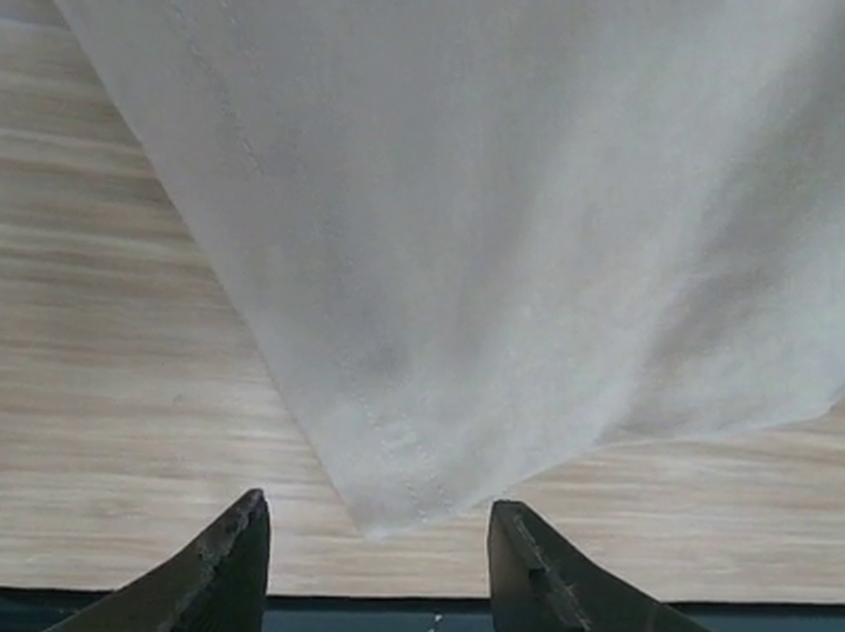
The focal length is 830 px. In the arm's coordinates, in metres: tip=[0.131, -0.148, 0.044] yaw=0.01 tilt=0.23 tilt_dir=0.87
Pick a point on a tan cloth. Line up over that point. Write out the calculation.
Tan cloth: pixel (538, 184)
Going straight down, the gripper lands at: (358, 391)
Offset right in the image ≈ 0.033 m
Offset up in the image ≈ 0.045 m
Image right, in the arm's axes = (cos(yaw), sin(yaw)) = (cos(0.01), sin(0.01)) = (1.000, 0.010)
Image up, in the arm's axes = (-sin(yaw), cos(yaw)) = (-0.010, 1.000)
Move = offset right × image right + offset up × image up = 0.033 × (1.000, 0.010) + 0.045 × (-0.010, 1.000) = (0.033, 0.045) m
Target = tip + move = (0.131, -0.148) + (0.033, 0.045) = (0.164, -0.103) m
Distance to move = √(0.033² + 0.045²) = 0.056 m
Already lined up (within 0.02 m)? 0.056 ≥ 0.02, so no
